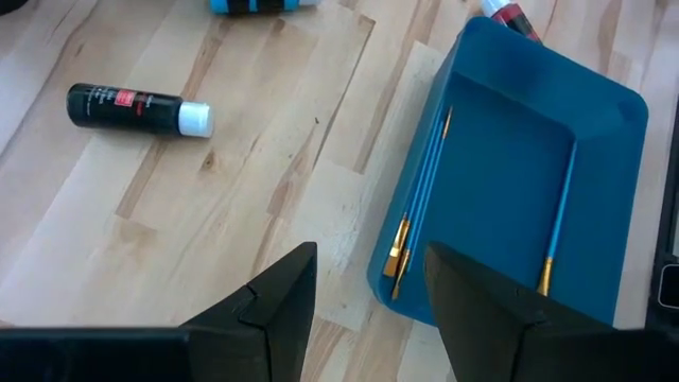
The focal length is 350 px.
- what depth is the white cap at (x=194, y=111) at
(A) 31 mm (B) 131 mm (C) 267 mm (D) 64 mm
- (C) 267 mm
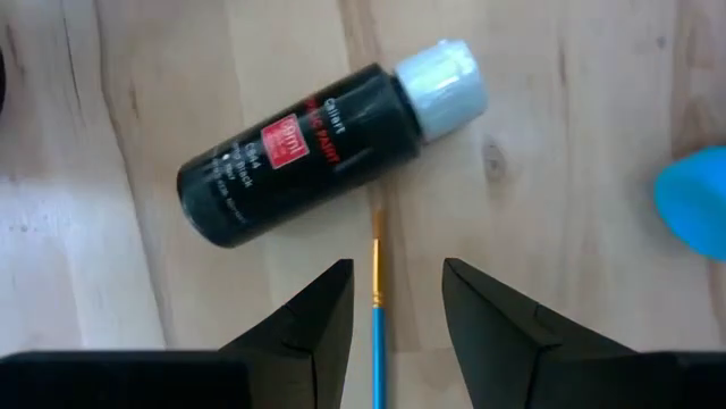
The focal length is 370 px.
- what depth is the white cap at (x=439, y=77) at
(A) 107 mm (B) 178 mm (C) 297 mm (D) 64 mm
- (A) 107 mm
